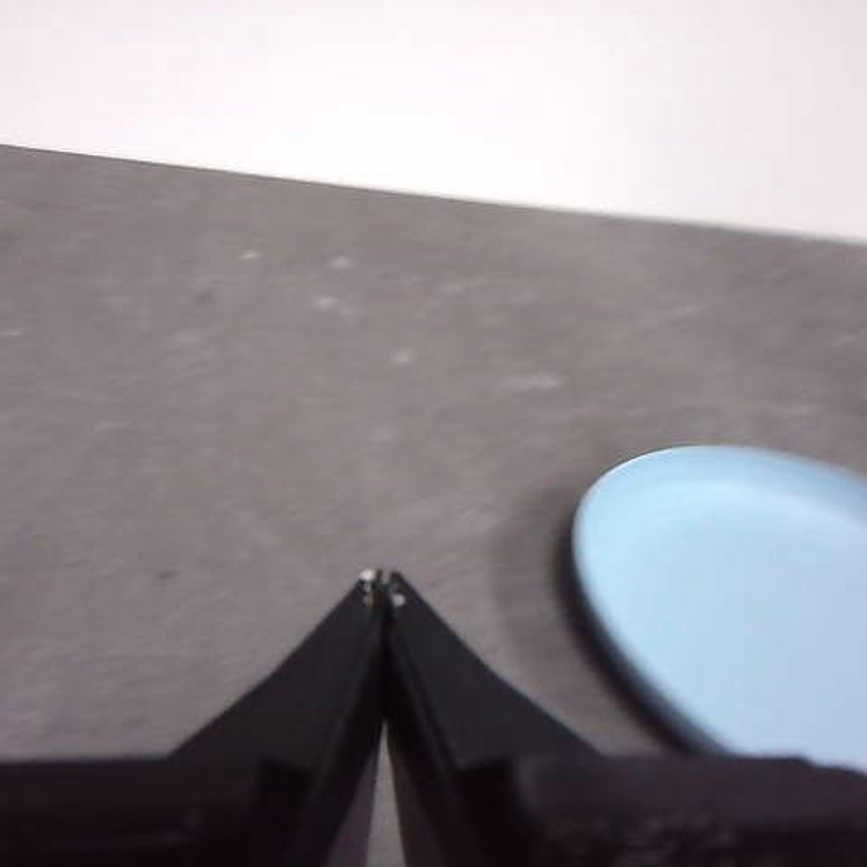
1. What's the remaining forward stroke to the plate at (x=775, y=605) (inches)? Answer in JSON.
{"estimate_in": 6.7}
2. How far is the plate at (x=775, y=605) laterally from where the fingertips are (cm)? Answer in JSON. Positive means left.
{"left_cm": -15.7}
